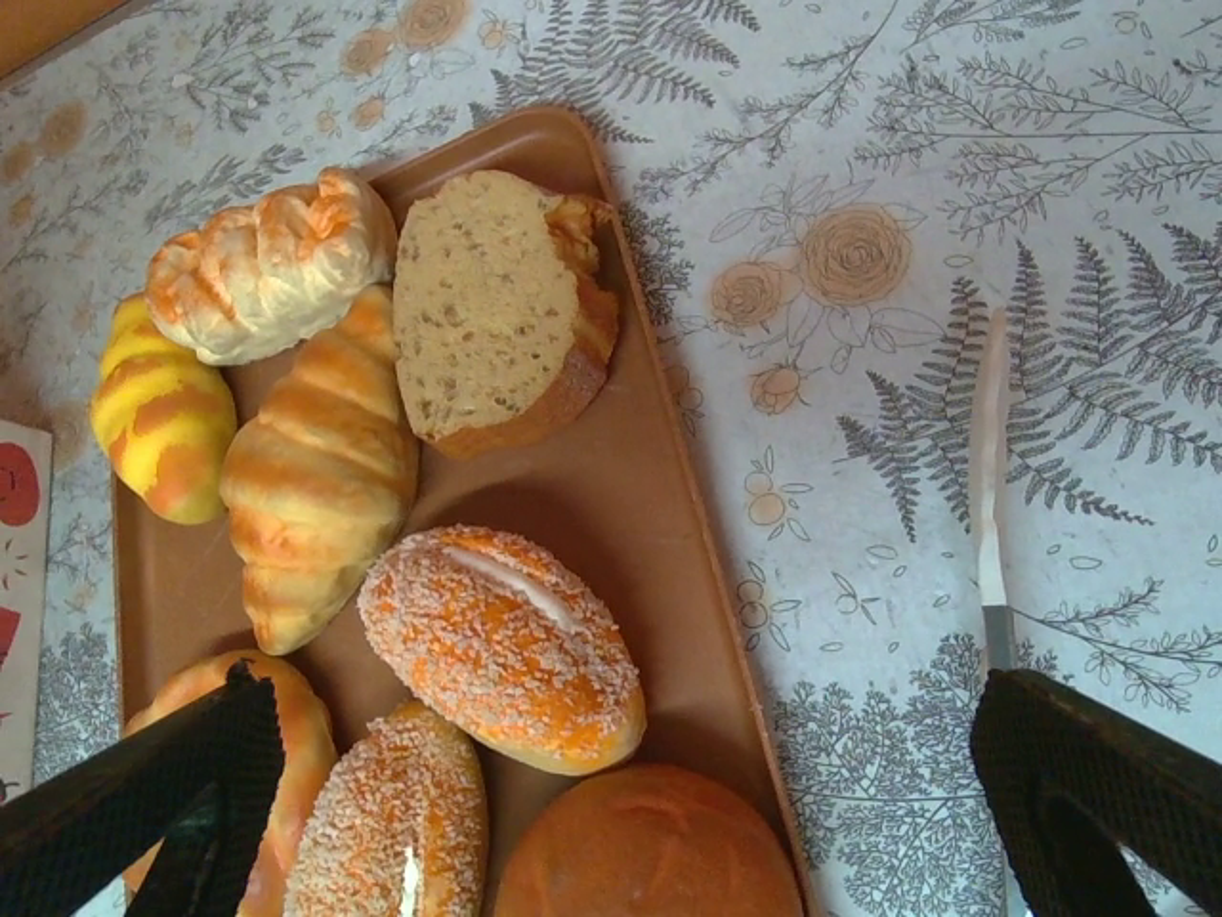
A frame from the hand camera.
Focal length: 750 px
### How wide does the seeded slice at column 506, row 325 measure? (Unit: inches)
Approximately 3.6 inches

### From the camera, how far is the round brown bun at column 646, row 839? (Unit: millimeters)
Approximately 208 millimeters

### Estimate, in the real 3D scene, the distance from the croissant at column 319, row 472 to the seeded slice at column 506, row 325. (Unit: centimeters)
Approximately 8.7 centimeters

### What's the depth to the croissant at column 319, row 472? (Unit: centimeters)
Approximately 26.7 centimeters

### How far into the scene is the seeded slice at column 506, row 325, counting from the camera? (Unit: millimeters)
Approximately 279 millimeters

